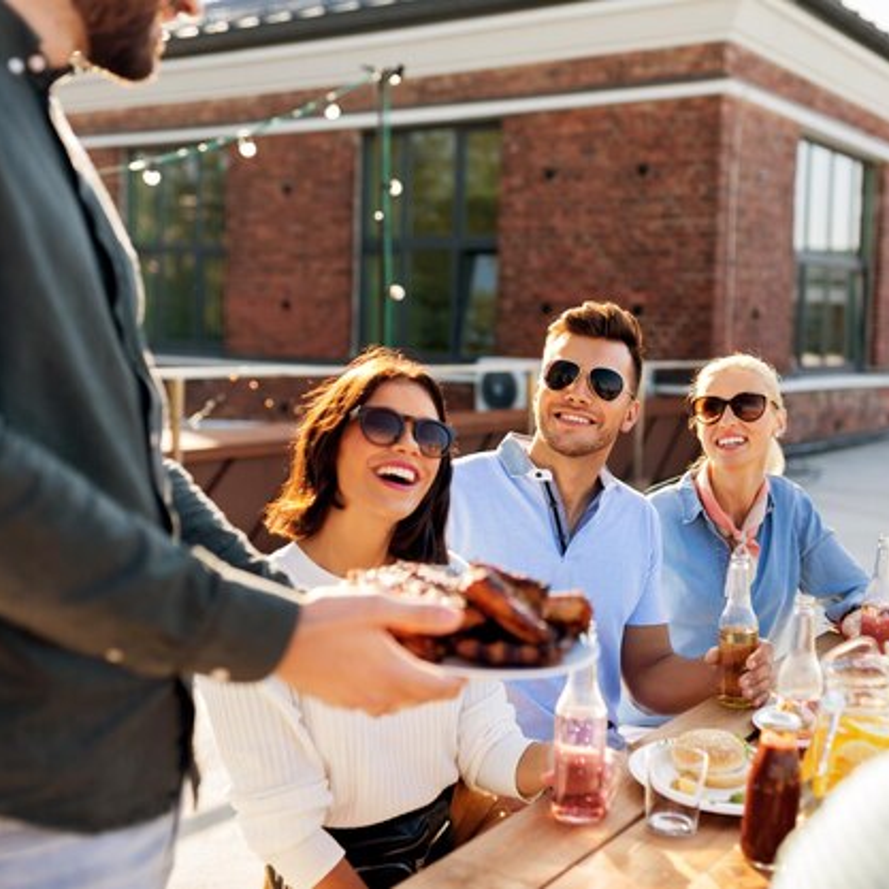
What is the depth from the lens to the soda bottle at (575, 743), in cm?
189.3
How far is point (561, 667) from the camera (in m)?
1.414
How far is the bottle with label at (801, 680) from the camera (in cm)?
215.8
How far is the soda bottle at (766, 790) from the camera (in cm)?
174.5
